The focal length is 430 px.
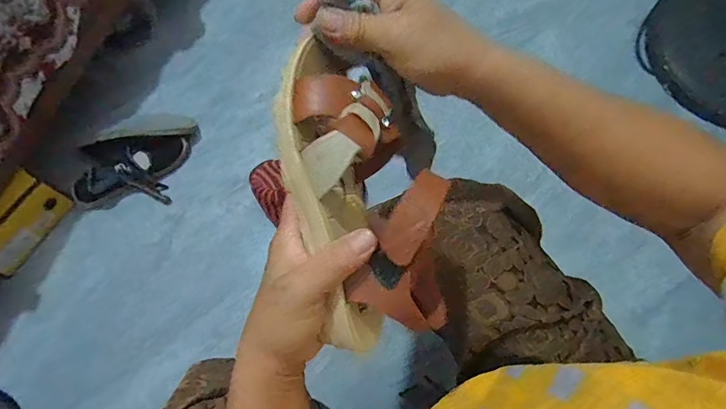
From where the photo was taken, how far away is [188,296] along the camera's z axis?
2.589 feet

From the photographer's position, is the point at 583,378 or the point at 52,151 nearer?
the point at 583,378

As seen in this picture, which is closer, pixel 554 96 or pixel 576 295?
pixel 554 96

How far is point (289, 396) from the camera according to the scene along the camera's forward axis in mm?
276

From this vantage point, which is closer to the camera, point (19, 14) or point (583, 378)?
point (583, 378)

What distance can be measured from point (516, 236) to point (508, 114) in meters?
0.122

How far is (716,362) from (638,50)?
38.17 inches

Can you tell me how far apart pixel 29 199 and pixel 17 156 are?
93 millimetres

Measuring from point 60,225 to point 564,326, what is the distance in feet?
2.952

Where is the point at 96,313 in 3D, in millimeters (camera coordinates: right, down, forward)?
(-482, 198, 783)

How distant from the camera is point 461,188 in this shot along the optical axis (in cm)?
40.0

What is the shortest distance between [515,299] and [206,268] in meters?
0.606

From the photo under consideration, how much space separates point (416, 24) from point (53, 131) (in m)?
0.768

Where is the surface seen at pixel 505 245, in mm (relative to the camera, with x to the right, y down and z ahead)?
(125, 36, 378)

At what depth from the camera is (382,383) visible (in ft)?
2.583

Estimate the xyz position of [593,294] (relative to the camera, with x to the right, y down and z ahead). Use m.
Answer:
(0.219, 0.086, 0.411)

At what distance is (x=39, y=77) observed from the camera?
72.6 centimetres

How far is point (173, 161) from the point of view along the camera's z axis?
34.73 inches

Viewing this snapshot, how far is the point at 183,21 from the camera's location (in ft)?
3.274

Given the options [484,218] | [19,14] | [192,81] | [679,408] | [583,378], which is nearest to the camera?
[679,408]

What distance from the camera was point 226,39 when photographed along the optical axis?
1.004 meters

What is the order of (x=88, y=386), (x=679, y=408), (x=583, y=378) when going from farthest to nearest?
(x=88, y=386)
(x=583, y=378)
(x=679, y=408)

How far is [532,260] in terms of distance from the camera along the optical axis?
0.392 meters
